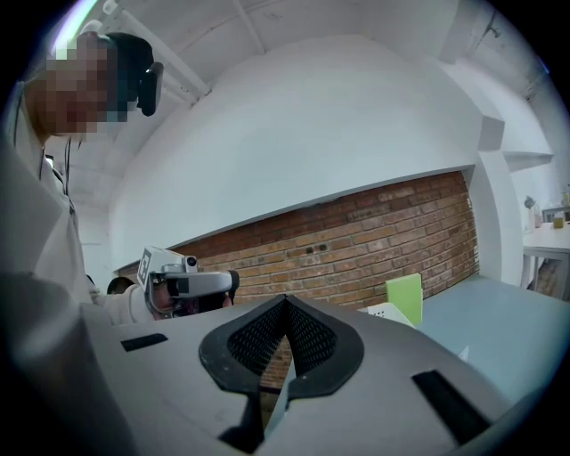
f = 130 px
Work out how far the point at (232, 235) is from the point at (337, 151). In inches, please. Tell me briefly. The estimated distance from the point at (337, 151) to the point at (232, 235) is 30.4in.
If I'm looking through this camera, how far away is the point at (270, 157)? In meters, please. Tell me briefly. The point at (270, 157) has a depth from the camera of 0.640m.
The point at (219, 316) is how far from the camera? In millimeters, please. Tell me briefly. The distance from the camera to the point at (219, 316) is 69mm.
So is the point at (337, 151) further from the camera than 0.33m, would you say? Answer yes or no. yes
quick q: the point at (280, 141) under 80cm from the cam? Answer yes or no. yes
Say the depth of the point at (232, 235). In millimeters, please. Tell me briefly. The depth of the point at (232, 235) is 843mm.
